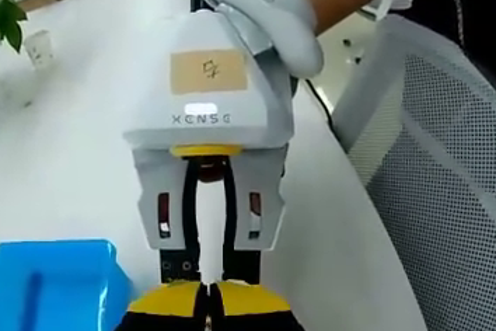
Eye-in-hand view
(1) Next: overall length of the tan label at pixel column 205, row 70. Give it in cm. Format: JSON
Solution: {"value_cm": 2.4}
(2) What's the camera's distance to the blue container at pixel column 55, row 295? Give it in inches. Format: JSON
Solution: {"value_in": 8.7}
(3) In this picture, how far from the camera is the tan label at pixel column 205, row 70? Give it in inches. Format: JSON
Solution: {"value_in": 3.8}
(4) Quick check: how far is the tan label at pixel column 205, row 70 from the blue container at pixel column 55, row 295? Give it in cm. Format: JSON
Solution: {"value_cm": 24.6}
